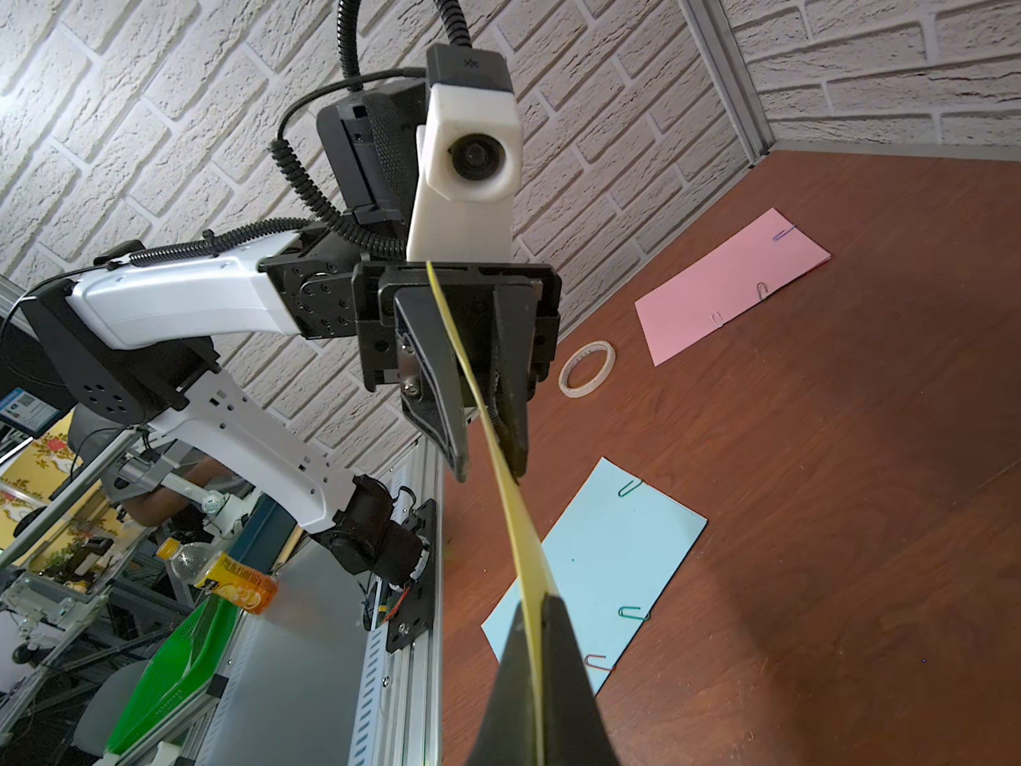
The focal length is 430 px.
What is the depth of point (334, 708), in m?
0.516
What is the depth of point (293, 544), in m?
0.927
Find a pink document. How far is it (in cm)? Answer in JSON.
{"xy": [768, 254], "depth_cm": 51.5}
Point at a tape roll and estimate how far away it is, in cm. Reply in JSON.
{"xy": [592, 348], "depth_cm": 63.5}
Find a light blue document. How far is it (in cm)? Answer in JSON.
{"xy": [623, 536], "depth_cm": 40.1}
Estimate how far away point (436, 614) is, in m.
0.504
